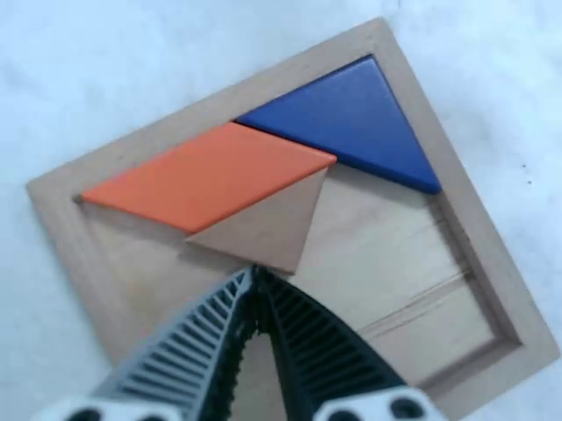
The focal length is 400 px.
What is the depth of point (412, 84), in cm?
12.5
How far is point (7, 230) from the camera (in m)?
0.119
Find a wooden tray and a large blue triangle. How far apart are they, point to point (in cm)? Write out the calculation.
Wooden tray: at (414, 267), depth ≈ 12.7 cm
Large blue triangle: at (346, 114), depth ≈ 12.1 cm
Gap in the image plane ≈ 5.3 cm
Depth gap = 12.7 − 12.1 = 0.6 cm
Total distance = √(gap in the image plane² + depth gap²) = √(5.3² + 0.6²) = 5.3 cm
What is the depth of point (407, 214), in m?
0.128
